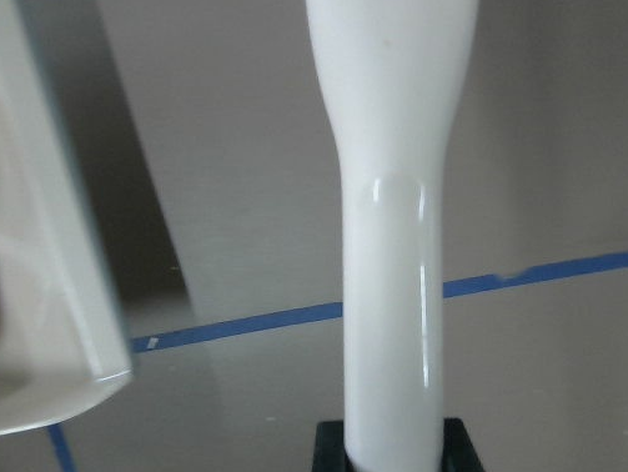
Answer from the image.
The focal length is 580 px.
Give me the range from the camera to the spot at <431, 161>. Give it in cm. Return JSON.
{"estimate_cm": 13.7}
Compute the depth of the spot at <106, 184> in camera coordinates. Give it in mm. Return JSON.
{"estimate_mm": 362}
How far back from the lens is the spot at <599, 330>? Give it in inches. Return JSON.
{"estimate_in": 14.5}
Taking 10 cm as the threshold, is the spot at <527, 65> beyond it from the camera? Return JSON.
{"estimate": true}
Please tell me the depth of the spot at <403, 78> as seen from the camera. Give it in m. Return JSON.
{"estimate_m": 0.133}
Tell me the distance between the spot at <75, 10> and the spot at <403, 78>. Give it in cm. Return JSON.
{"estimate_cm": 26.8}
